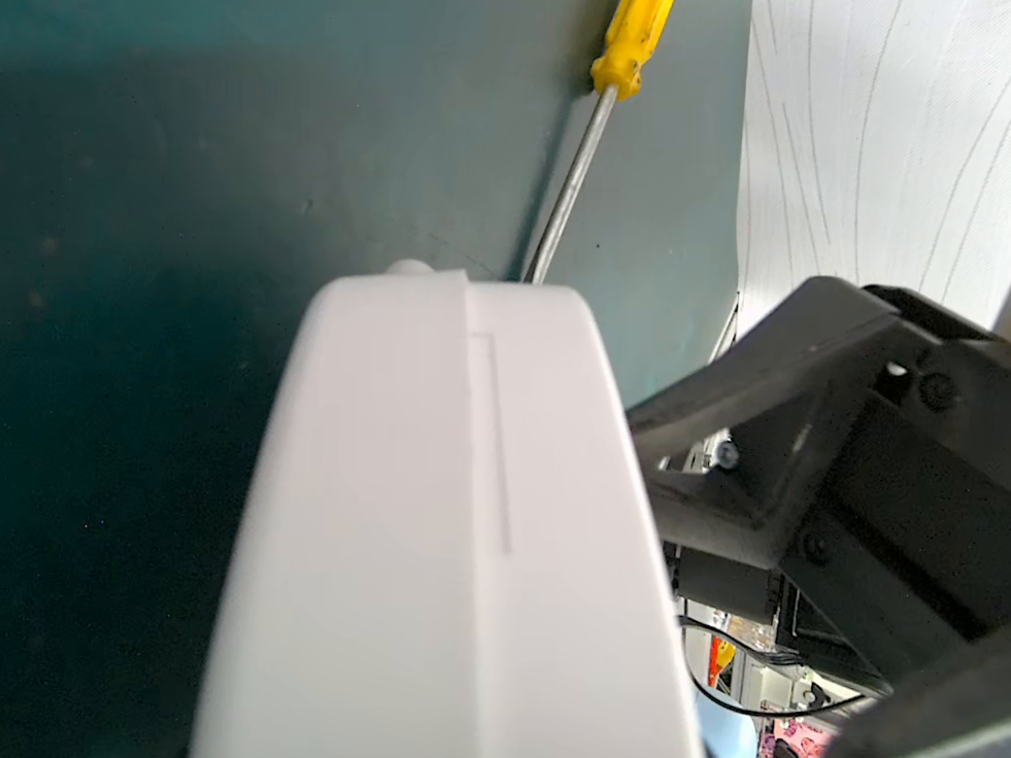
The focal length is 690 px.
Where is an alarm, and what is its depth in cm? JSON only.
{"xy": [453, 592], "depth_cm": 6.1}
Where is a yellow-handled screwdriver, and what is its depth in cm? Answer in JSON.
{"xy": [640, 14], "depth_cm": 22.6}
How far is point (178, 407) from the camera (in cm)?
9.8
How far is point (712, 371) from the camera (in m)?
0.158
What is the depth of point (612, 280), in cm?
27.6
